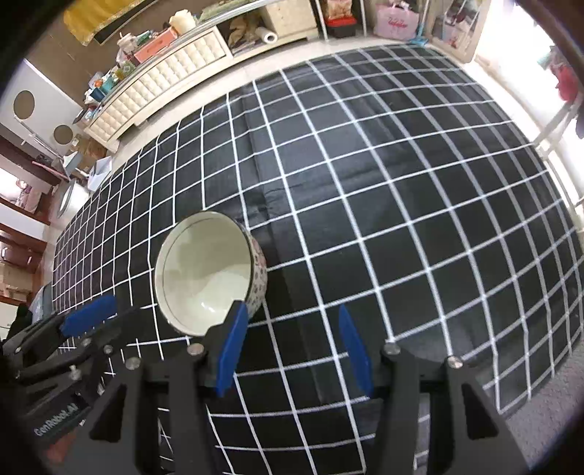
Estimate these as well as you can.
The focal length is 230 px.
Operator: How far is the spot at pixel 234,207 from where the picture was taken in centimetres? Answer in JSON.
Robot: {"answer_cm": 22.7}
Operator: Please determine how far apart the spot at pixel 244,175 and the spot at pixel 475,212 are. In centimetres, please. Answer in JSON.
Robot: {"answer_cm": 24.7}
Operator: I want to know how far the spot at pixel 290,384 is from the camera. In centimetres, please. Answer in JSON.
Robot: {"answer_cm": 16.8}
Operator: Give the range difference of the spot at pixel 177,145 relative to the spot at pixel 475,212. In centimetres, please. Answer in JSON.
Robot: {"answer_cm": 12.7}
